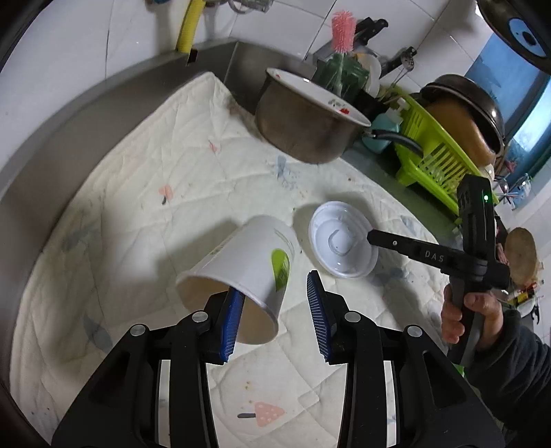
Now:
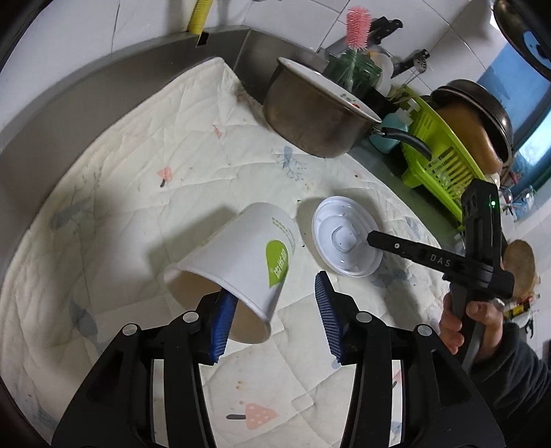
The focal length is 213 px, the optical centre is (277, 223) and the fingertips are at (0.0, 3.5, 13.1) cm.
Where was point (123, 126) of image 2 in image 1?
[122, 149]
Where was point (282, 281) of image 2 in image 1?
[284, 286]
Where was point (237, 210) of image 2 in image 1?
[240, 222]
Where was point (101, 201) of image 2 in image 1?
[107, 221]
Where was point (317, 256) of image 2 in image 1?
[315, 261]
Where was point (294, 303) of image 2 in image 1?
[294, 307]
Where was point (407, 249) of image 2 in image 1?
[402, 247]
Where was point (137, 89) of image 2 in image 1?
[134, 112]
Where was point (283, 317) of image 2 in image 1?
[286, 320]
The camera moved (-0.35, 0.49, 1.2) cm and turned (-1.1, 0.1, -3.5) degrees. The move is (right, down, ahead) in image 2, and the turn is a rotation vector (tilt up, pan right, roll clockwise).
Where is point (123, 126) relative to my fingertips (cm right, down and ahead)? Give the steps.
In image 1: (122, 149)
Lens distortion: too large to triangulate
Depth by eye ≈ 13.1 cm
Right of the camera ≈ -13.1 cm
Down from the camera ≈ -8.2 cm
Offset = (right, down, depth) − fingertips = (-13.1, -8.2, 13.1) − (0.0, 3.5, 13.1) = (-13.1, -11.7, 0.0) cm
Between the fingers? no
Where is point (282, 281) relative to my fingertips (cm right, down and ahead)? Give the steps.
In image 1: (284, 286)
Lens distortion: small
Corrected for the turn = (284, 286) rotated by (1.1, -0.1, 3.5) degrees = (280, 282)
Parallax in x = 280 − 282 = -2 px, too small to triangulate
Depth by eye ≈ 11.7 cm
Right of the camera = (x − centre x) × depth ÷ focal length = (282 − 277) × 11.7 ÷ 213 = 0.3 cm
Down from the camera = (y − centre y) × depth ÷ focal length = (281 − 223) × 11.7 ÷ 213 = 3.2 cm
Offset = (right, down, depth) − fingertips = (0.3, 3.2, 11.7) − (0.0, 3.5, 13.1) = (0.3, -0.3, -1.4) cm
Between the fingers? yes
